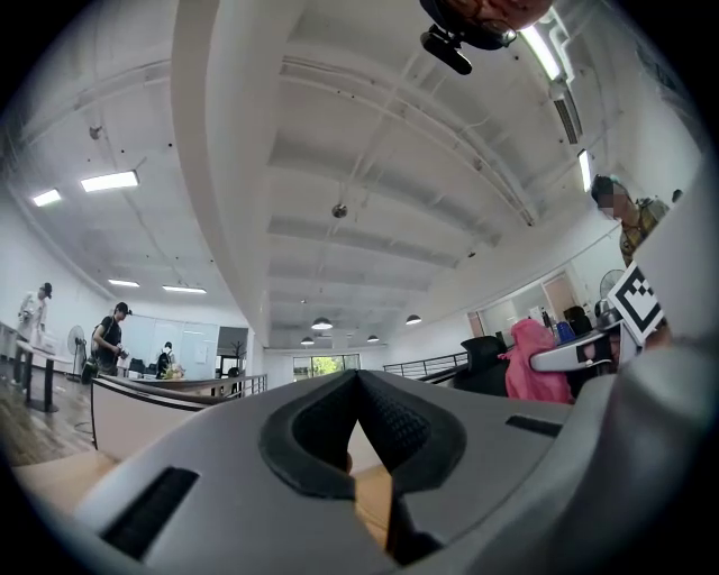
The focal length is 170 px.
The spot at (x=199, y=245) sits 8.9 feet from the camera.
The spot at (x=281, y=400) sits 0.2 feet from the camera.
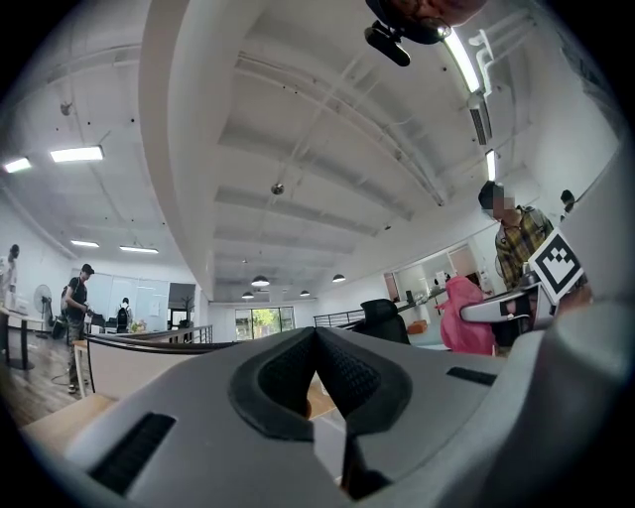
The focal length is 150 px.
The spot at (x=374, y=129) sits 5.8 feet from the camera.
The spot at (x=188, y=167) sits 3.5 feet from the camera.
